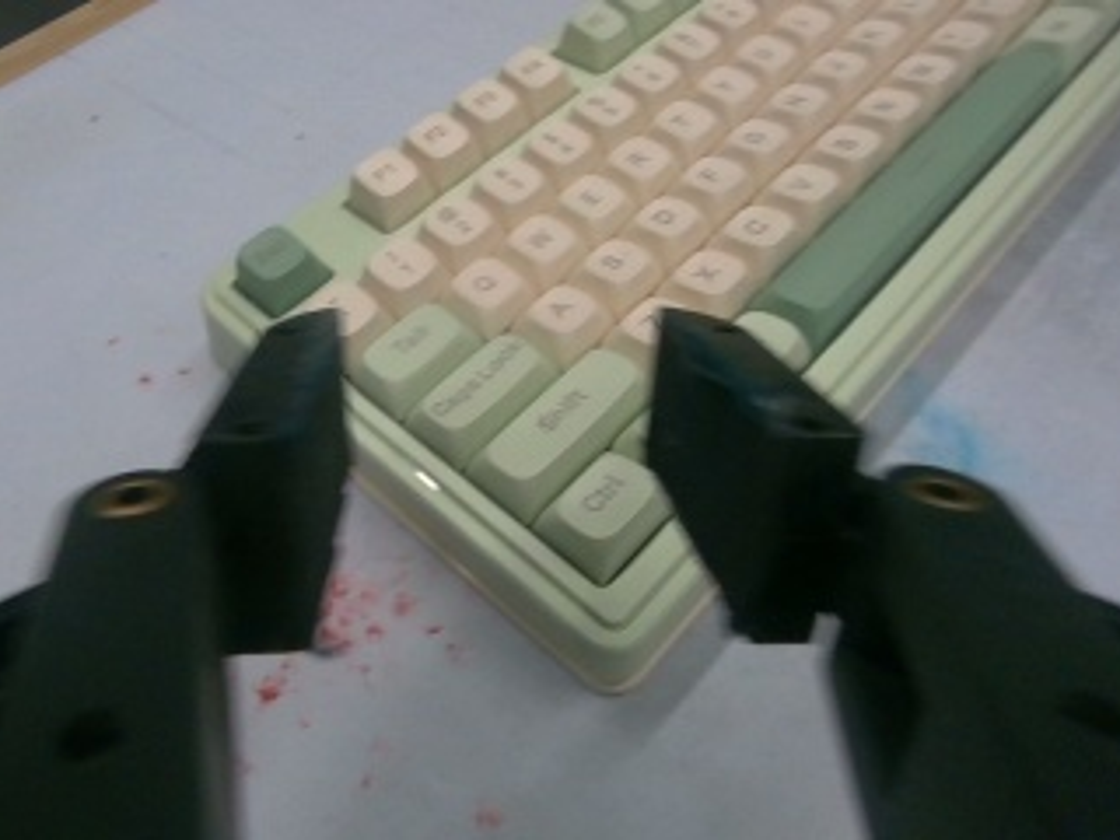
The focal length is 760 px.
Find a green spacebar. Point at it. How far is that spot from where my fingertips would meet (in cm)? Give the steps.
Where the fingertips would meet: at (492, 387), depth: about 10.8 cm
Green spacebar: at (838, 271), depth: about 16.6 cm
Ahead = object depth - fingertip depth = 16.6 - 10.8 = 5.8 cm
Right of the fingertips: about 7.8 cm
Down from the fingertips: about -2.8 cm
Straight-line distance = sqrt(ahead^2 + right^2 + down^2) = sqrt(5.8^2 + 7.8^2 + (-2.8)^2) = 10.1 cm
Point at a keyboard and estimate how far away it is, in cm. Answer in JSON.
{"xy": [771, 166], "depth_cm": 19.0}
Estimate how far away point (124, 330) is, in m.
0.239
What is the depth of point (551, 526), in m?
0.144
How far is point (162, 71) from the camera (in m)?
0.340
